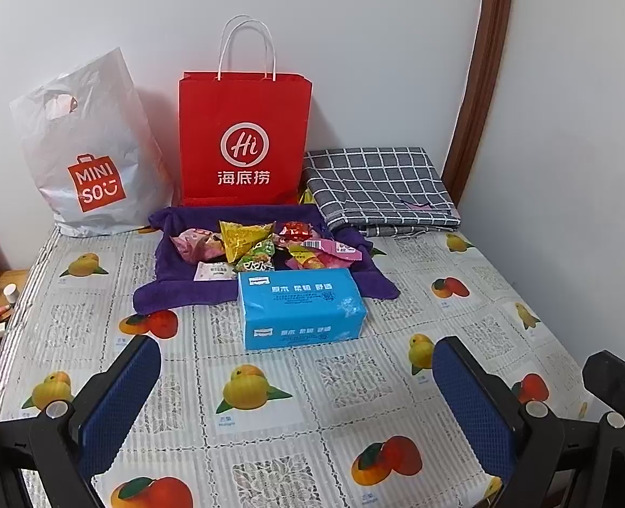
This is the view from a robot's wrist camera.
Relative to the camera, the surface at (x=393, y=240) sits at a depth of 65.5 cm.
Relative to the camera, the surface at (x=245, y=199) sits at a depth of 61.9 cm.
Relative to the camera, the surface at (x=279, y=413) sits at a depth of 33.7 cm.
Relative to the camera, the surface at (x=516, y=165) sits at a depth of 67.5 cm.
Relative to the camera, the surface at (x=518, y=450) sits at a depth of 5.8 cm.
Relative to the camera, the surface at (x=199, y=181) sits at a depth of 57.0 cm.
